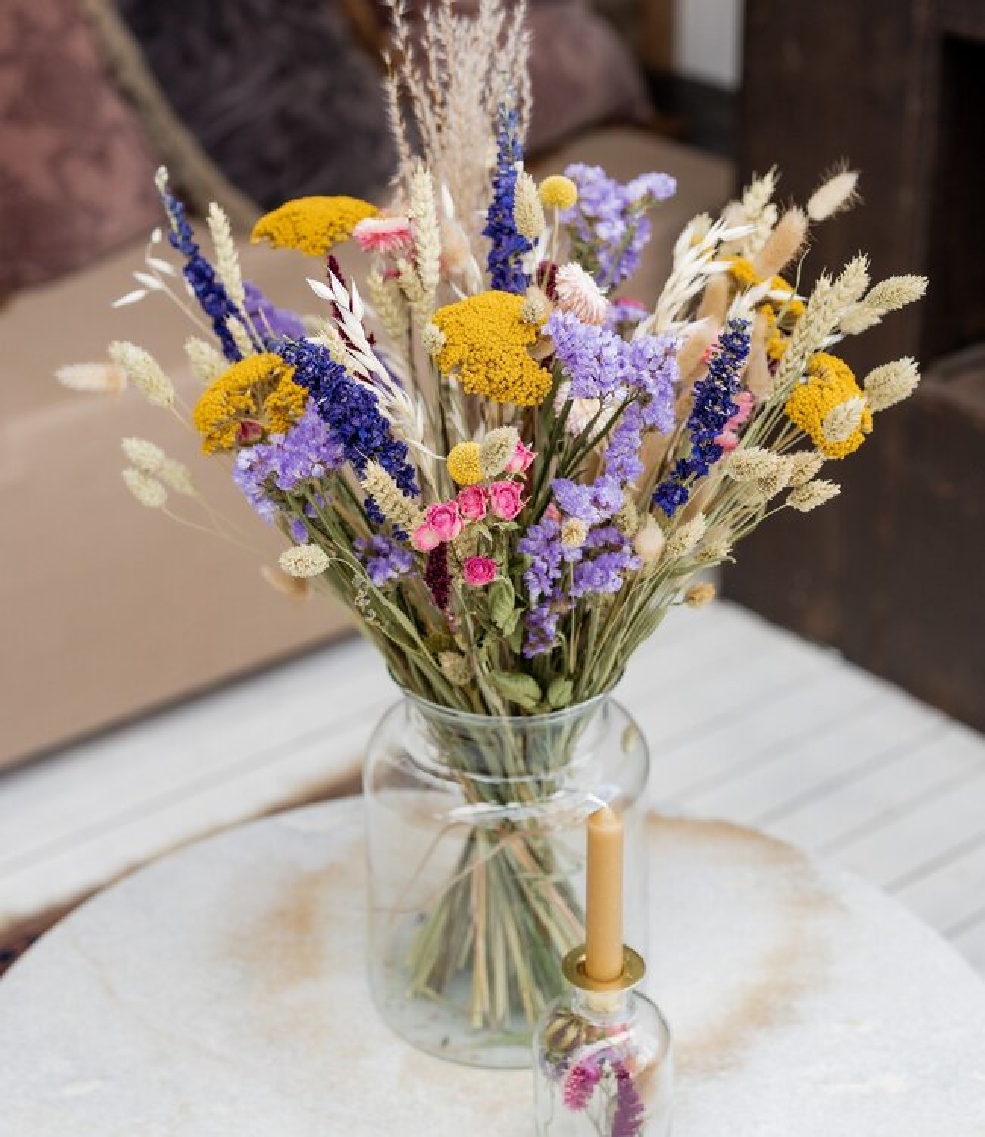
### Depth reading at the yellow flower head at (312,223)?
Estimated at 1.85 metres.

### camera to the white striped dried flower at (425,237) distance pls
1.74 metres or so.

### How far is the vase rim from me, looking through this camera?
The depth is 1.87 metres.

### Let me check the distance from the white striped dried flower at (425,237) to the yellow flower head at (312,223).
Somewhere around 0.13 metres.

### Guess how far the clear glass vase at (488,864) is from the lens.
It's about 1.95 metres away.

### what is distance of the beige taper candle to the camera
I'd estimate 1.73 metres.

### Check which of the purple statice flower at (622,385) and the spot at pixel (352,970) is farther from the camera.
The spot at pixel (352,970) is deeper.

